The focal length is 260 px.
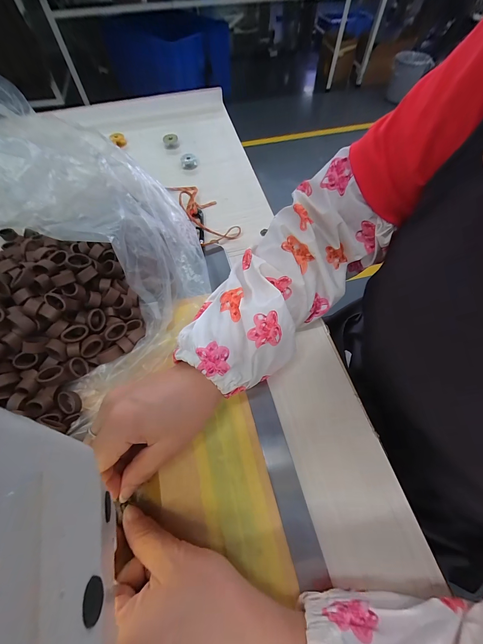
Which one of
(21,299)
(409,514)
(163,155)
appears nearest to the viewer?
(409,514)

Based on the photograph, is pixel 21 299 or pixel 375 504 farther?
pixel 21 299

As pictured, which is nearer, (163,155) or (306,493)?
(306,493)

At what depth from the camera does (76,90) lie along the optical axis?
1.802 meters

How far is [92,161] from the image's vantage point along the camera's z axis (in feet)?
0.838

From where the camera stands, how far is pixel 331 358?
0.852 ft

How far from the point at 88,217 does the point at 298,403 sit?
0.259 m

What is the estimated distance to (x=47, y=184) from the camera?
9.20 inches

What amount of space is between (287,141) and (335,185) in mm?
2333

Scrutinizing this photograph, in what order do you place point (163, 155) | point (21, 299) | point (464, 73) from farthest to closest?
1. point (163, 155)
2. point (21, 299)
3. point (464, 73)

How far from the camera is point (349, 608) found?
5.60 inches

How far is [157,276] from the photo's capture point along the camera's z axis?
26.5 cm

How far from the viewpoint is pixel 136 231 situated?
247mm

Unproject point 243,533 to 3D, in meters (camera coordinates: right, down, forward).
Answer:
(0.001, 0.156, 0.193)

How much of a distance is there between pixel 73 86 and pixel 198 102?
1993 mm

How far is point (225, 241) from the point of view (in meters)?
0.337

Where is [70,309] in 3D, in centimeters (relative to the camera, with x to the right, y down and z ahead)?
(-15.4, -1.2, 23.5)

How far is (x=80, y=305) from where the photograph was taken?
24.2cm

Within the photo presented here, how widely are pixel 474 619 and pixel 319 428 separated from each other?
0.414ft

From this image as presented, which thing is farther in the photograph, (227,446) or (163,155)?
(163,155)

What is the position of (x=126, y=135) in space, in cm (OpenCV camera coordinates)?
(-19.2, -31.1, 43.7)

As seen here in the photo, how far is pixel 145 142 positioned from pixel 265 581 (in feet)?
1.851

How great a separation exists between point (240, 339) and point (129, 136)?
0.438 meters
